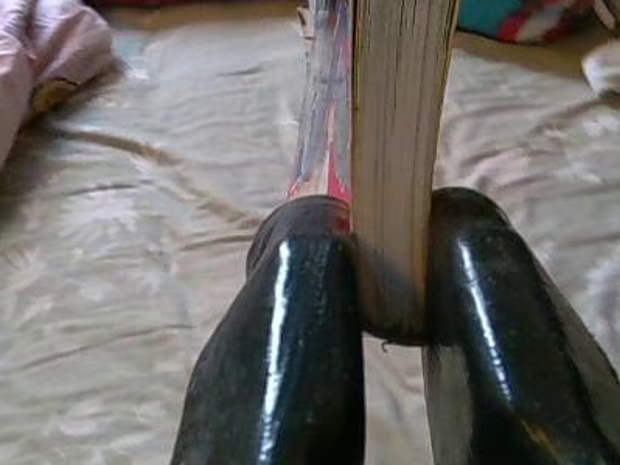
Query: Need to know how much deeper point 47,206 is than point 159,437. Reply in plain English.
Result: Point 47,206 sits 226 mm further back.
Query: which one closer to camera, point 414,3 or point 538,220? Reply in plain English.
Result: Point 414,3 is closer to the camera.
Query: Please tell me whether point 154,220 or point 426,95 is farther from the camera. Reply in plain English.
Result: Point 154,220 is the farther one.
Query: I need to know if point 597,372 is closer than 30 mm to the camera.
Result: Nope.
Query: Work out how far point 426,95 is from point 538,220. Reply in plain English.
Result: Approximately 551 mm.
